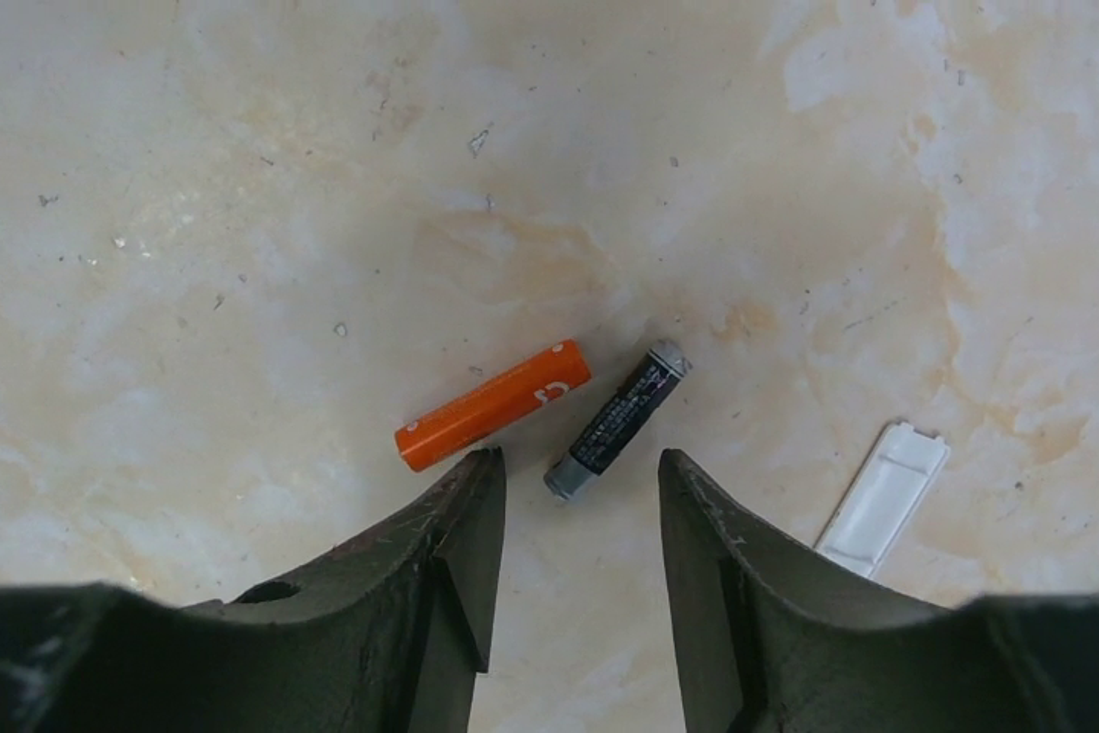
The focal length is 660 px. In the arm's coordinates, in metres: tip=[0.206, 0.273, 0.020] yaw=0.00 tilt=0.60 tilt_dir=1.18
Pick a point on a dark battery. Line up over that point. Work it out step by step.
Dark battery: at (663, 367)
Going straight down, the gripper lands at: (576, 461)
Error right in the image: about 0.019 m
Error up in the image: about 0.022 m
Image right, in the arm's axes = (cos(yaw), sin(yaw)) = (cos(0.00), sin(0.00)) = (1.000, 0.000)
Image up, in the arm's axes = (-sin(yaw), cos(yaw)) = (0.000, 1.000)
Move = error right * image right + error up * image up = 0.019 * (1.000, 0.000) + 0.022 * (0.000, 1.000) = (0.019, 0.022) m
Goal = tip + move = (0.206, 0.273) + (0.019, 0.022) = (0.225, 0.295) m
Distance to move = sqrt(0.019^2 + 0.022^2) = 0.029 m
Lined up to begin with (within 0.02 m)? 0.029 >= 0.02, so no
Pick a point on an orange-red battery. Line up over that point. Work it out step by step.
Orange-red battery: at (551, 373)
Going straight down, the gripper lands at: (576, 461)
Error right in the image: about -0.005 m
Error up in the image: about 0.021 m
Image right, in the arm's axes = (cos(yaw), sin(yaw)) = (cos(0.00), sin(0.00)) = (1.000, 0.000)
Image up, in the arm's axes = (-sin(yaw), cos(yaw)) = (0.000, 1.000)
Move = error right * image right + error up * image up = -0.005 * (1.000, 0.000) + 0.021 * (0.000, 1.000) = (-0.005, 0.021) m
Goal = tip + move = (0.206, 0.273) + (-0.005, 0.021) = (0.201, 0.294) m
Distance to move = sqrt((-0.005)^2 + 0.021^2) = 0.022 m
Lined up to begin with (within 0.02 m)? 0.022 >= 0.02, so no
